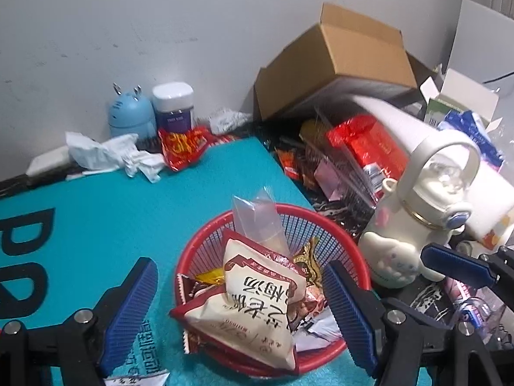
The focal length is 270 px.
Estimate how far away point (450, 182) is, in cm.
19.9
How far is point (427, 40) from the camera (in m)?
0.611
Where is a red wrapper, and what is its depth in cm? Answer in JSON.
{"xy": [181, 149], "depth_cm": 41.4}
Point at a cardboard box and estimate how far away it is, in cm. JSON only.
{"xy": [351, 52], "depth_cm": 33.4}
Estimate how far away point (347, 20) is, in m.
0.331
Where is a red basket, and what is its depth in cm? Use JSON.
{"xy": [203, 255], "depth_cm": 26.3}
